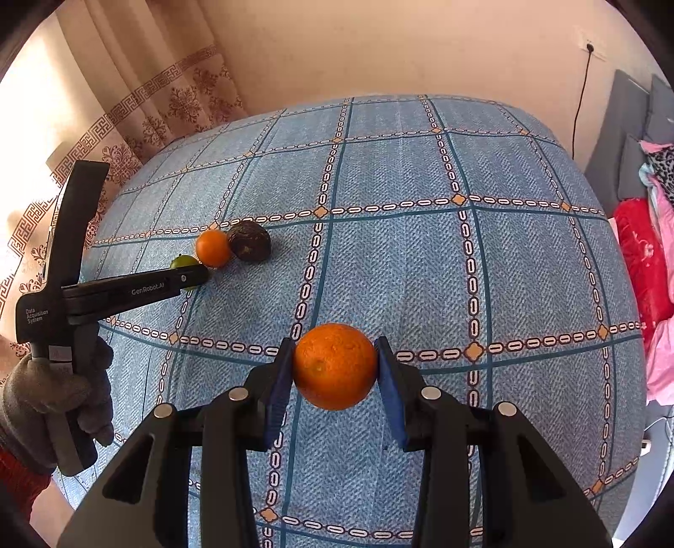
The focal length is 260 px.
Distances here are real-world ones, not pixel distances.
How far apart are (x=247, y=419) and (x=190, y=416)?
2.1 cm

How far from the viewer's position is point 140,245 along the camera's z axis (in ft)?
0.937

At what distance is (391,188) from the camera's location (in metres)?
0.234

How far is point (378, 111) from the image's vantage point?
12.75 inches

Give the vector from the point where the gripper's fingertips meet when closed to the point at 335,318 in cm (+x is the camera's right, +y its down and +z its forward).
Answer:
(-0.1, -0.7, 5.8)

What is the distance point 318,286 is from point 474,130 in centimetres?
27.7

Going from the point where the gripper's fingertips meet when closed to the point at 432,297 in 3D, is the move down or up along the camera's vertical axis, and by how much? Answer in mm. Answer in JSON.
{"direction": "up", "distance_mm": 22}

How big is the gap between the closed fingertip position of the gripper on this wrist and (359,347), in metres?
0.029

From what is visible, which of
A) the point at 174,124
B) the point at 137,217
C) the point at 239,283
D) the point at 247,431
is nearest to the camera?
the point at 247,431

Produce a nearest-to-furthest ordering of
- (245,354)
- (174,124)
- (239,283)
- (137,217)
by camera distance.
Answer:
(245,354) < (239,283) < (137,217) < (174,124)

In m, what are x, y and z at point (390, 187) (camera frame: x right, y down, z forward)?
(0.053, -0.086, 0.234)

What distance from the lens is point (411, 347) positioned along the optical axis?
0.163 m

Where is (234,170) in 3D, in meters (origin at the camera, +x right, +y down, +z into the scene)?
(-0.134, -0.144, 0.309)

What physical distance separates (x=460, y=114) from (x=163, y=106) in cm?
79.3

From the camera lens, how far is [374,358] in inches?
4.13

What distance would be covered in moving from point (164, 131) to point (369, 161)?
0.647 m

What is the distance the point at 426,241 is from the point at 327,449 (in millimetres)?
169

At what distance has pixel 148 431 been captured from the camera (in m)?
0.051

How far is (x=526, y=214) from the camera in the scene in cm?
18.3

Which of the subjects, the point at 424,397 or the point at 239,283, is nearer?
the point at 424,397

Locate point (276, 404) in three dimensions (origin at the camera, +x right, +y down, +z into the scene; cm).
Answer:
(-2.0, 4.2, 7.8)

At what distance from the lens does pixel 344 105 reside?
0.355 metres

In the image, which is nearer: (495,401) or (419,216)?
(495,401)

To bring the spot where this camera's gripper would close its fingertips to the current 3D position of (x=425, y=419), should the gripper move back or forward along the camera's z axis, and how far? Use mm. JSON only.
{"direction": "back", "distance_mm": 63}

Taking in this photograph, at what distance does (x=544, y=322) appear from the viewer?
14.0 cm

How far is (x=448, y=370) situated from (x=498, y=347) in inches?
1.51

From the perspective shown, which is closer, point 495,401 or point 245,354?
point 495,401
